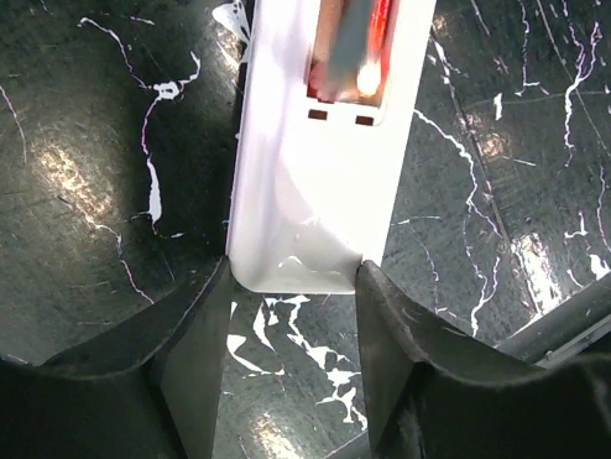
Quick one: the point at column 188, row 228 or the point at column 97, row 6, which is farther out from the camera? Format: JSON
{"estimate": "point at column 188, row 228"}
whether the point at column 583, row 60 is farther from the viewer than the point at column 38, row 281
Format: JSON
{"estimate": true}
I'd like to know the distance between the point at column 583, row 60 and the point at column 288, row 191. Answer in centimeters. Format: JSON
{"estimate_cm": 11.6}
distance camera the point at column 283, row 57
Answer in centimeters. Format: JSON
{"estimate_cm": 12.7}
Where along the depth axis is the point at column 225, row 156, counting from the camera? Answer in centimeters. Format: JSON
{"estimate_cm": 14.5}
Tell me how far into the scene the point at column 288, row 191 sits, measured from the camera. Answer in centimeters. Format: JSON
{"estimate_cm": 13.9}
